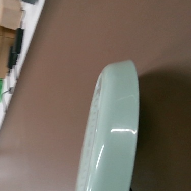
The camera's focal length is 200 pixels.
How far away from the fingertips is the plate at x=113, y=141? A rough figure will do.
3 inches
